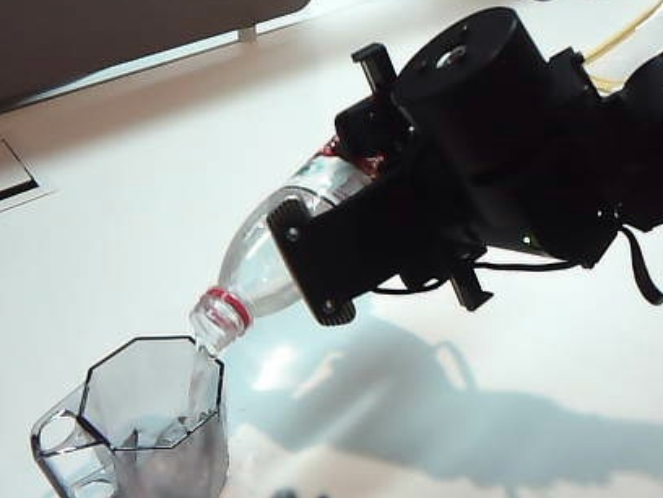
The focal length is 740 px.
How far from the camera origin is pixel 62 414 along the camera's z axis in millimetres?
429

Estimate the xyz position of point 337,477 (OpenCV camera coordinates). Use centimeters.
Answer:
(0.4, 15.4, 50.4)

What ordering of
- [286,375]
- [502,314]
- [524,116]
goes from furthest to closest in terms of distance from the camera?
[502,314]
[286,375]
[524,116]

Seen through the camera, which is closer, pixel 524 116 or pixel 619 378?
pixel 524 116

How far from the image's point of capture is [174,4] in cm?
82.3

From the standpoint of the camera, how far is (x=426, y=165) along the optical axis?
0.373 meters

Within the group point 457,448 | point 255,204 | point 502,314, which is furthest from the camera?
point 255,204

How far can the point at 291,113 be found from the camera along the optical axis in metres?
0.820

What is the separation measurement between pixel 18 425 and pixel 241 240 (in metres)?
0.231

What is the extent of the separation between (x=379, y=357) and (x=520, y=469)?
0.439 feet

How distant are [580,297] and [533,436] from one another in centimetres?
15.2

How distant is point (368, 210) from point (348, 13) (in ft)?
2.231

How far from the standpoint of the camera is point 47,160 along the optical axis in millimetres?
748

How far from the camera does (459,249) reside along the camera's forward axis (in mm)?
411

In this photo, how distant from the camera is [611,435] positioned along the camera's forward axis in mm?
529

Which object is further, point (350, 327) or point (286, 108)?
point (286, 108)

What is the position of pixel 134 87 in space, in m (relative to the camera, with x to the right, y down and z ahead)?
(-0.224, -0.184, 0.851)

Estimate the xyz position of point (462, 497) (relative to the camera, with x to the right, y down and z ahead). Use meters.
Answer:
(0.087, 0.165, 0.494)

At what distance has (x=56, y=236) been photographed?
67.0 centimetres

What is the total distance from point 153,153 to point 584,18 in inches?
24.73

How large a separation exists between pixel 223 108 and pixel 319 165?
42.7 cm

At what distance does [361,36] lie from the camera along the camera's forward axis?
951 mm

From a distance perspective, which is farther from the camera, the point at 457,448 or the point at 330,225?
the point at 457,448
